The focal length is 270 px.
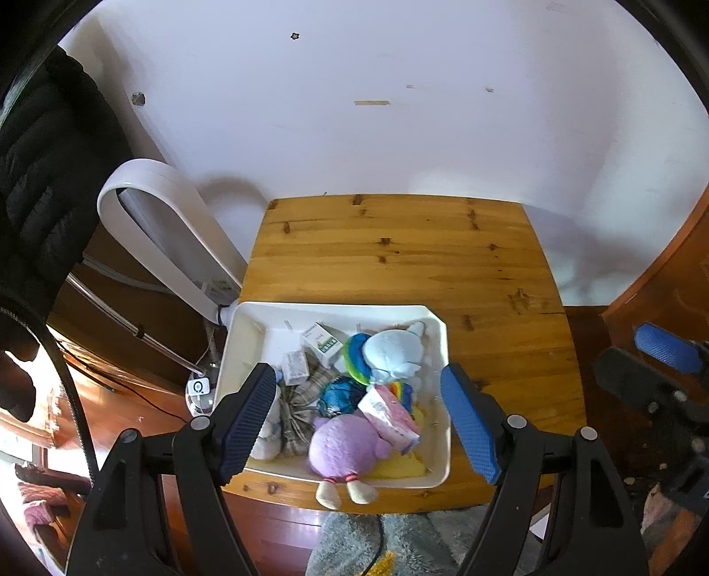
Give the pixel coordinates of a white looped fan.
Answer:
[163, 231]

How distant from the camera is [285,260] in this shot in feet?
1.630

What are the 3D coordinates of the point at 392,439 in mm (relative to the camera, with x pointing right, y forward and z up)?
(43, 292, -170)

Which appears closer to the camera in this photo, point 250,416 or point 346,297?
point 250,416

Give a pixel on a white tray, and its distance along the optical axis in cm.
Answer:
[248,330], 41.1 cm

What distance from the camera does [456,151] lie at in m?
0.489

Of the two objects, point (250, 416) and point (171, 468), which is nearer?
point (171, 468)

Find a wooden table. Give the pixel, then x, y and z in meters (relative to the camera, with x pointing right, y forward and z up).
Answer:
(399, 257), at (0.079, 0.492, 0.074)

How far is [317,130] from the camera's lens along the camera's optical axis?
477 mm

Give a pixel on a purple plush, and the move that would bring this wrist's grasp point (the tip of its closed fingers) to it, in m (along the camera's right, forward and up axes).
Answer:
(343, 445), offset (-0.014, 0.145, -0.134)

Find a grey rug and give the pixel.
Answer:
[390, 545]

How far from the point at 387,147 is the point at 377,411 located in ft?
1.624

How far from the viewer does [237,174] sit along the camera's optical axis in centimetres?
56.7

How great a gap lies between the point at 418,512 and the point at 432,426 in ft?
0.446

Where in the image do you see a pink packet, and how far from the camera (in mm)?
(387,419), 297 mm

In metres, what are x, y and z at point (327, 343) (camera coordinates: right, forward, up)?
(-0.042, 0.395, -0.067)

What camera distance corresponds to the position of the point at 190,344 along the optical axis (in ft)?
2.956

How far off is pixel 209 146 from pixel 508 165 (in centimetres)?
68.7

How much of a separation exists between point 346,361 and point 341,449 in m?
0.126

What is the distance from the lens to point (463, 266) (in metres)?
0.473

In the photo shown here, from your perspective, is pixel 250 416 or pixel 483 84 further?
pixel 483 84

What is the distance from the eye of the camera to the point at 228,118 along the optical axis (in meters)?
0.436

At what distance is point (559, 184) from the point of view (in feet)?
1.641
